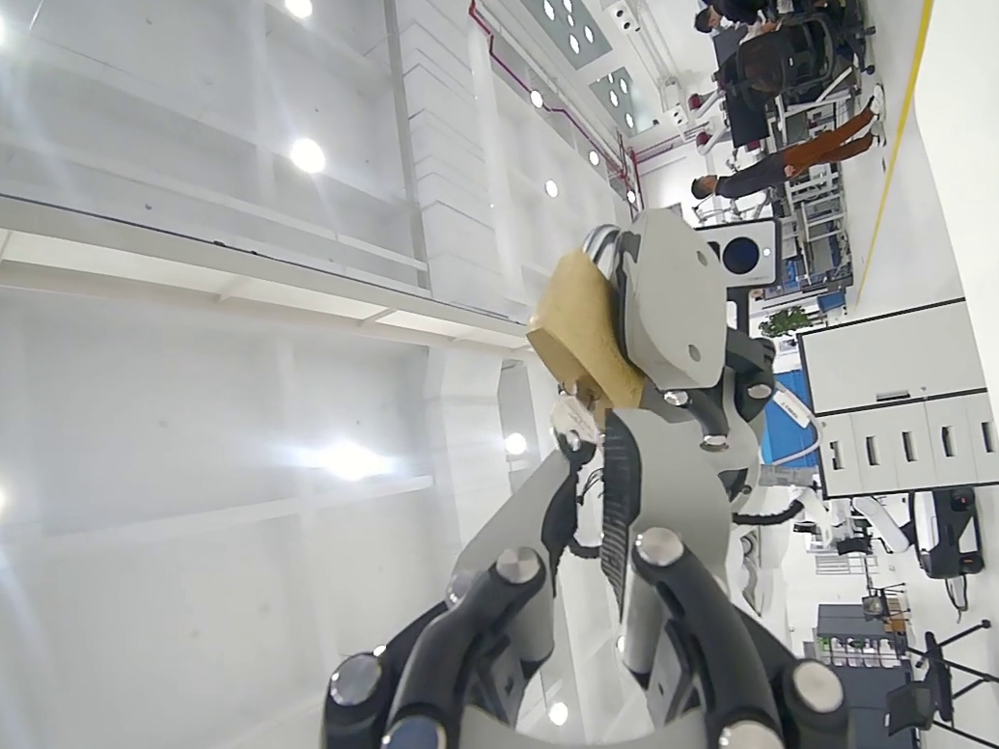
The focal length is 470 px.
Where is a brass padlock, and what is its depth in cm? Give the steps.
Position in the image: (576, 337)
Endpoints: (536, 354), (614, 325)
Size in the image = sqrt((614 - 536)^2 + (354 - 325)^2) = 83 px
Physical size: about 2.5 cm
Depth = focal length * physical size / size in the image = 470 * 2.5 / 83 = 14.2 cm
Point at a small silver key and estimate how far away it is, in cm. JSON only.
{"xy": [570, 419], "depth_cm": 13.9}
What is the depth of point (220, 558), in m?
3.156
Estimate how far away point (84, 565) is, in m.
2.648
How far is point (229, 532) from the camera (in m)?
3.208
